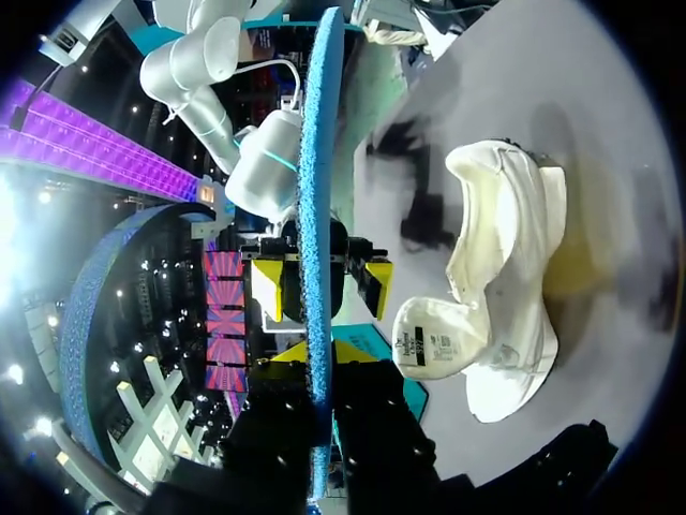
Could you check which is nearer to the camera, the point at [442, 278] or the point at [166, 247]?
The point at [442, 278].
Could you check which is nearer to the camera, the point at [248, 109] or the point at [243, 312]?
The point at [248, 109].
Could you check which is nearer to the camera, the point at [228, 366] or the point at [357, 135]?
The point at [357, 135].
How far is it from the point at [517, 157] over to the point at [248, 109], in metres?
7.21 metres.
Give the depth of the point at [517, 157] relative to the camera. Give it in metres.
0.13 metres.
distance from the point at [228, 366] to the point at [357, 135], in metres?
7.91 metres.
